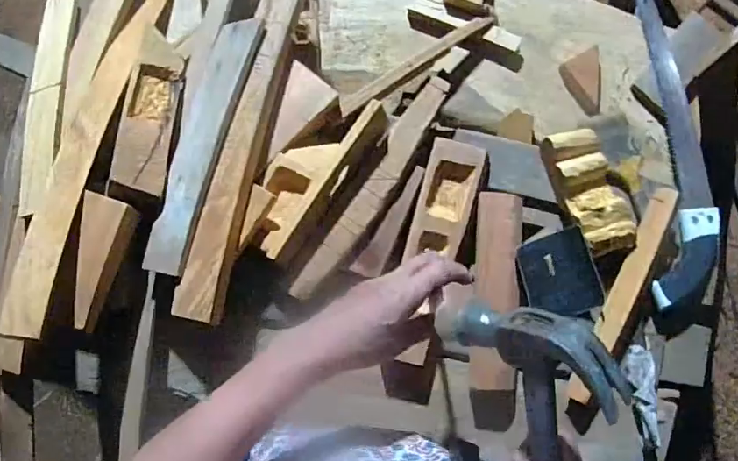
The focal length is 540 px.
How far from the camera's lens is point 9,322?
440 millimetres

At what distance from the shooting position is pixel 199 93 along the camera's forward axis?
1.941 ft

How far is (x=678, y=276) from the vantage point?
590 mm

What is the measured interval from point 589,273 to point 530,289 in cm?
8.5

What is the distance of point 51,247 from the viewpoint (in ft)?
1.595

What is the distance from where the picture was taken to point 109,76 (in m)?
0.620

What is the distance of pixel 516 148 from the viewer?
64.8cm

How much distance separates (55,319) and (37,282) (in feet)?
0.575

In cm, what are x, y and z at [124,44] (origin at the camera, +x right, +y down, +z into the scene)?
(-32.9, -26.4, 65.1)

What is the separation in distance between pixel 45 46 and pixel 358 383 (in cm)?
61.5

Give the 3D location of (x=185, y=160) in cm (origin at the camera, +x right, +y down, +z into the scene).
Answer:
(-19.8, -8.0, 56.1)

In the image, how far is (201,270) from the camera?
20.52 inches

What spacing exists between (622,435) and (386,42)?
60.2 centimetres

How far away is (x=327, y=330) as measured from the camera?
38.3 centimetres

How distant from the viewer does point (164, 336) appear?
0.597 meters

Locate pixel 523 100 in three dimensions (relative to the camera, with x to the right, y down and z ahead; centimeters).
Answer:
(20.7, -18.4, 70.8)
